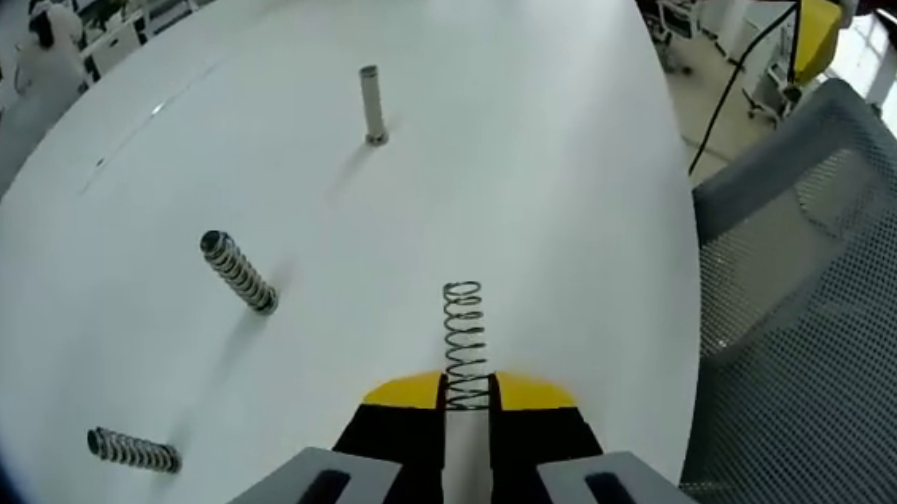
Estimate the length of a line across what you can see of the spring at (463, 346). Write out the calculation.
Real size ≈ 1.9 cm
Endpoints: (445, 346), (485, 346)
Size in pixels = 485 − 445 = 40 px
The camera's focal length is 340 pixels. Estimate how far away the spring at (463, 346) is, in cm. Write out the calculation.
Depth = focal length × real size ÷ size in pixels = 340 × 1.9 ÷ 40 = 16.1 cm
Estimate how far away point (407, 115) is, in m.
0.26
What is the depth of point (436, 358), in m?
0.14
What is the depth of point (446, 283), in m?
0.17
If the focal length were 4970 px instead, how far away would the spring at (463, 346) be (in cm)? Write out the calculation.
Depth = focal length × real size ÷ size in pixels = 4970 × 1.9 ÷ 40 = 236.1 cm
